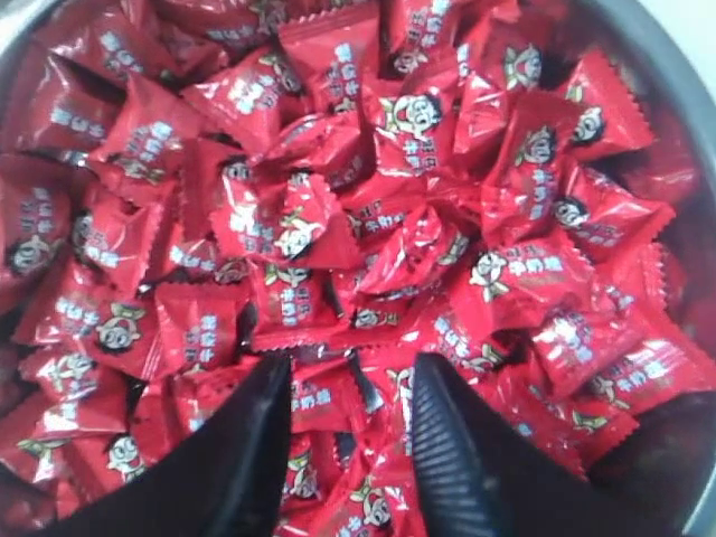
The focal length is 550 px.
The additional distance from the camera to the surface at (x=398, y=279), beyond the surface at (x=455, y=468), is 0.07 meters.
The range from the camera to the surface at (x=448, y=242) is 0.15 meters.
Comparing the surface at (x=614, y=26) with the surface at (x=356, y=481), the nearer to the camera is the surface at (x=614, y=26).
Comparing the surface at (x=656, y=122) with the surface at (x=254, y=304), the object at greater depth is the surface at (x=254, y=304).
